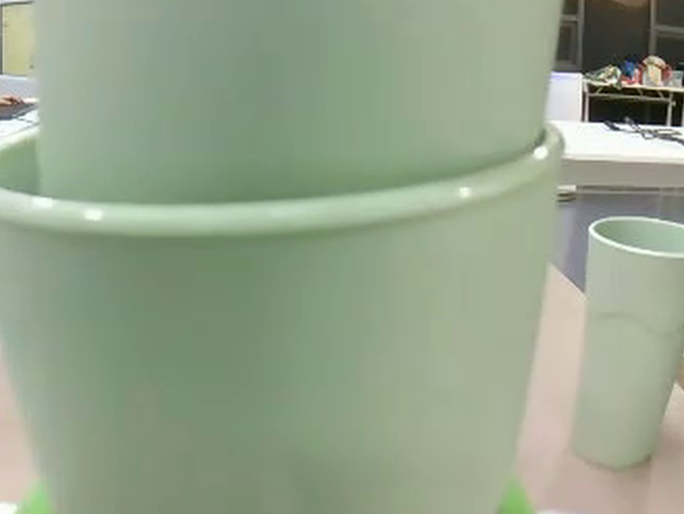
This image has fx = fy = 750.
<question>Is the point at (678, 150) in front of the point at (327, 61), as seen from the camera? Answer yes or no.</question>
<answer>no</answer>
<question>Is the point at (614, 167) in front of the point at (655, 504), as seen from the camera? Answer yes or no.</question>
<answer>no</answer>
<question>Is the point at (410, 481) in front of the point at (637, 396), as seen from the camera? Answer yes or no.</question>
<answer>yes</answer>
